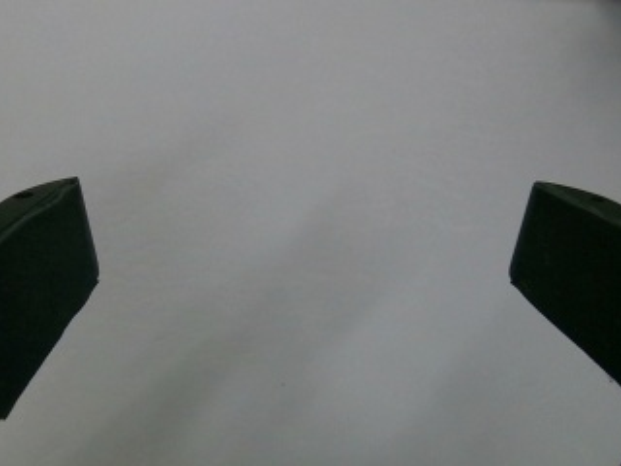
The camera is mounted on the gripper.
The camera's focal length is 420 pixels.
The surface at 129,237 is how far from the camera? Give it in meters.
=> I'd say 0.168m.
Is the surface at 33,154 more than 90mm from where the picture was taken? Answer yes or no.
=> yes
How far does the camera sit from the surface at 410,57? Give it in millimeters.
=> Its depth is about 244mm.
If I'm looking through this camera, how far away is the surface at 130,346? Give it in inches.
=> Its depth is about 5.9in.
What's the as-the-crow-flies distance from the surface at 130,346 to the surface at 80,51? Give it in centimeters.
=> About 15.8cm, straight-line.
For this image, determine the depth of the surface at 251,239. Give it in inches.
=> About 7.0in.
